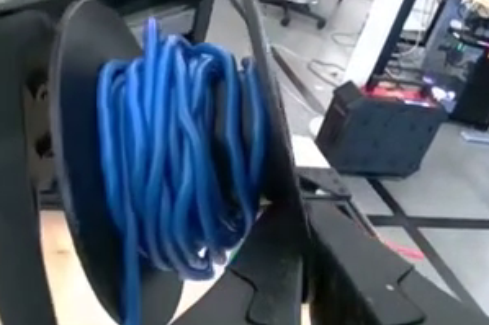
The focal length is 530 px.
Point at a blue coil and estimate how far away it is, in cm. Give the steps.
Pixel: (182, 219)
Edges: (104, 177), (264, 164)
Span in pixels = sqrt((264 - 104)^2 + (177 - 164)^2) = 161 px
Real span ≈ 3.1 cm
Distance = focal length * real span / span in pixels = 530 * 3.1 / 161 = 10.2 cm
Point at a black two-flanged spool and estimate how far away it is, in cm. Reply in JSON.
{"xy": [95, 36], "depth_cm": 10.7}
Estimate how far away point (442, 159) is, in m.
2.70
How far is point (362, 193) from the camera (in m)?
2.22
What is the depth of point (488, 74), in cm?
301.6
